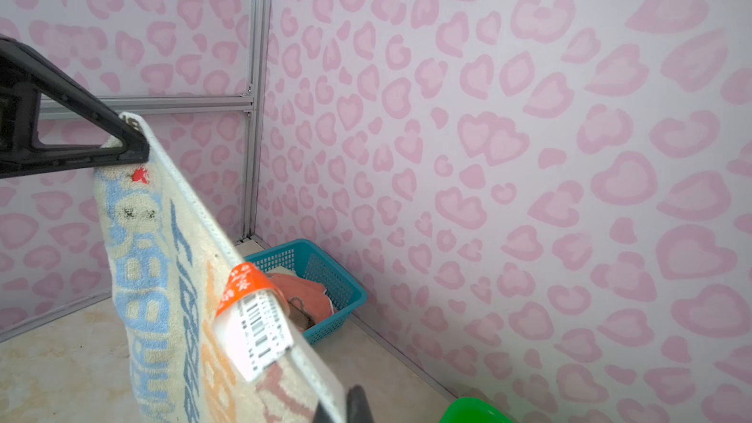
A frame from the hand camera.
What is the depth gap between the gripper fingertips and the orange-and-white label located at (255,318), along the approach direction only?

2.0cm

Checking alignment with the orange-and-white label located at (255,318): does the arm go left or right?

left

